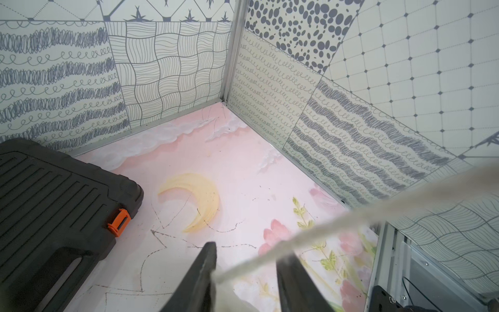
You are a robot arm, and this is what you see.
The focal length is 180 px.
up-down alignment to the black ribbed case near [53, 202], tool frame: down 4.6 inches
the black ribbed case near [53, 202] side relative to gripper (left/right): left
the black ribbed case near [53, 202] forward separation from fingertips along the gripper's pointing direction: 6.5 inches
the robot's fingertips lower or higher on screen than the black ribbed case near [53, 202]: lower
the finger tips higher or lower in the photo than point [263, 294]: higher
